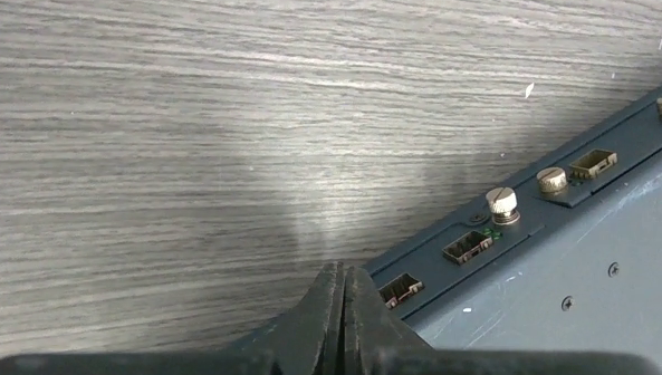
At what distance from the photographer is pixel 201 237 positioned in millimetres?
155

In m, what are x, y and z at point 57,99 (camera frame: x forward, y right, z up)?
(0.134, -0.074, 0.024)

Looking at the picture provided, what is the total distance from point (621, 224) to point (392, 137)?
8.9 centimetres

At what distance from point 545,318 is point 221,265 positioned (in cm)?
11.3

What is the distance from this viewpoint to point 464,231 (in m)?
0.179

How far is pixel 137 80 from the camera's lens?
0.141m

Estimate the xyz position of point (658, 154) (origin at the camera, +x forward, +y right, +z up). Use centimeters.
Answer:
(17.8, 12.4, 1.3)

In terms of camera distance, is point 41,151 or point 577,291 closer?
point 41,151

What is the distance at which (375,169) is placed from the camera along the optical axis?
0.571 ft

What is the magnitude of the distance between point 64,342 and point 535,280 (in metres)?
0.151

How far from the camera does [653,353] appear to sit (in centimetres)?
19.3

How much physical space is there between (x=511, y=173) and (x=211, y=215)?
0.403ft

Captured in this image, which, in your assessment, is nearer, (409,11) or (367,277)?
(367,277)

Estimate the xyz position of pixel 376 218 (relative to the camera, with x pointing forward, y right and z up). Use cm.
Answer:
(17.8, 1.7, -1.2)

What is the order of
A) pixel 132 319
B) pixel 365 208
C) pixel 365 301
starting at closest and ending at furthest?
1. pixel 365 301
2. pixel 132 319
3. pixel 365 208

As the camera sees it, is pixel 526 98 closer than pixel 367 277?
No

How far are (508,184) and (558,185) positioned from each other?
2.3 centimetres

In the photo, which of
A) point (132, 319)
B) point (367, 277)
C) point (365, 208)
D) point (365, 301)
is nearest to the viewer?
point (365, 301)

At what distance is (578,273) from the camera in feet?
0.543

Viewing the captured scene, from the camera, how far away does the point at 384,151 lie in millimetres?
174

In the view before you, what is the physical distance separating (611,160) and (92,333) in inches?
7.56

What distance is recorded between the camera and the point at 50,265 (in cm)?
14.1

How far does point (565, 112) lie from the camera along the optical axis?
0.203m
